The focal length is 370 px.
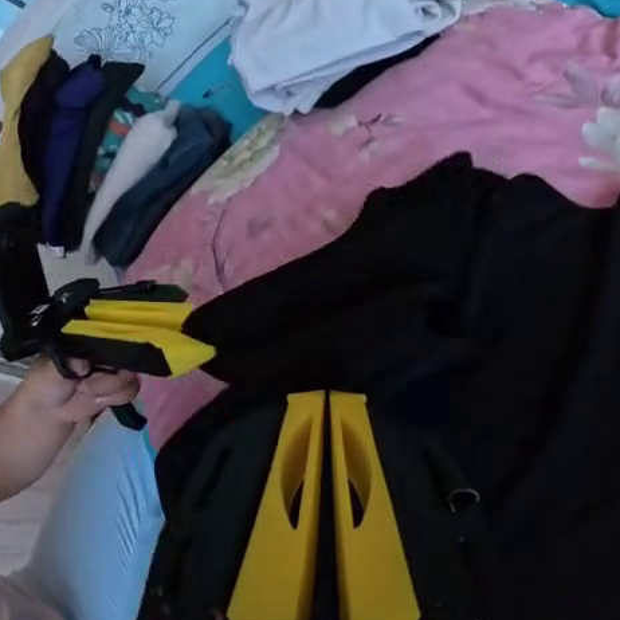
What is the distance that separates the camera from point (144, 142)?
653mm

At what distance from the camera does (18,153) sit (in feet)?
1.823

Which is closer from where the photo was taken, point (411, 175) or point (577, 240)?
point (577, 240)

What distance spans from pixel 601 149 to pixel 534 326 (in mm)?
209

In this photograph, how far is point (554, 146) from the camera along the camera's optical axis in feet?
1.042

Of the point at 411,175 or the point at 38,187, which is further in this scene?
the point at 38,187

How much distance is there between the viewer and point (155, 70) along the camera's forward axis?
38.15 inches

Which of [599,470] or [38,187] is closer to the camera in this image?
[599,470]

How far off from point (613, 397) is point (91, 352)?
0.347m

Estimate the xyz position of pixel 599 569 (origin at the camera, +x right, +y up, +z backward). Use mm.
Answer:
(190, -156, -158)

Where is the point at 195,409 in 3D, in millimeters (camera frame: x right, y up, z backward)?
(-146, -122, -450)

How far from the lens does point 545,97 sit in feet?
1.121

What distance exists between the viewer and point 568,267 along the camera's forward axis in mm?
257

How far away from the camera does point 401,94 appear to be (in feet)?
1.533

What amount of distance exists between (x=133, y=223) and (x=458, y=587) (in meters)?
0.800

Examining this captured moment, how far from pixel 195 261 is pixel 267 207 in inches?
5.37

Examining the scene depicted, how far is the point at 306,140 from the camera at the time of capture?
55.0 cm

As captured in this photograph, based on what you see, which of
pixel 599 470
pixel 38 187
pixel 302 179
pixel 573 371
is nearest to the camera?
pixel 599 470

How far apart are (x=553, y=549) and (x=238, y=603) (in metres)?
0.242

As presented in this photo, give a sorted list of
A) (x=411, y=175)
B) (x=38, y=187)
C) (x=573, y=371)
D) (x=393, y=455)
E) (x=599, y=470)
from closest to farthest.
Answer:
1. (x=393, y=455)
2. (x=599, y=470)
3. (x=573, y=371)
4. (x=411, y=175)
5. (x=38, y=187)

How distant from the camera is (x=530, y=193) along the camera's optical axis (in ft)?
0.959

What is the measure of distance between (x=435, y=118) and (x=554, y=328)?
294 mm

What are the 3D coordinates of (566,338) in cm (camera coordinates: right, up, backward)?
(19.0, -1.3, -24.1)
